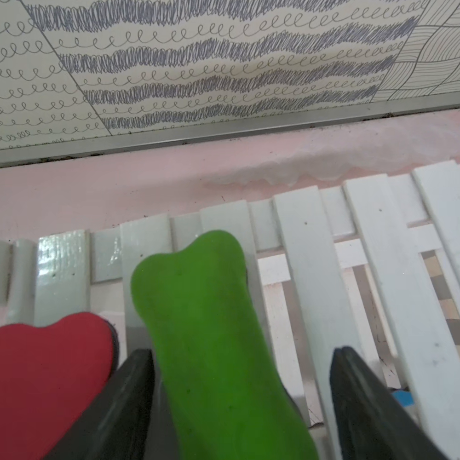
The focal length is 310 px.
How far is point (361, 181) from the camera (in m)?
0.129
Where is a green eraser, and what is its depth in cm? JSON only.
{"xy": [240, 428], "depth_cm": 7.8}
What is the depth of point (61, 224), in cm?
41.3
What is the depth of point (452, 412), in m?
0.101
